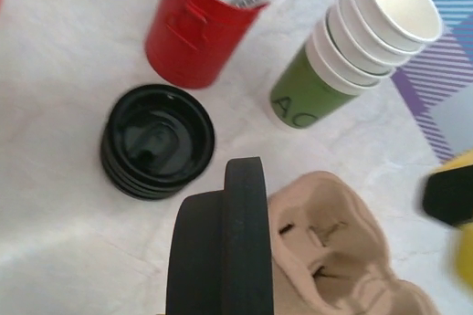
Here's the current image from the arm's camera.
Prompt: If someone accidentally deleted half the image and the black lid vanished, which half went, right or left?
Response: left

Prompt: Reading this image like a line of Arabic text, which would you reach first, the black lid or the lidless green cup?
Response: the lidless green cup

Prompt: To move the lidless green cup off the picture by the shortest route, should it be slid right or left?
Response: right

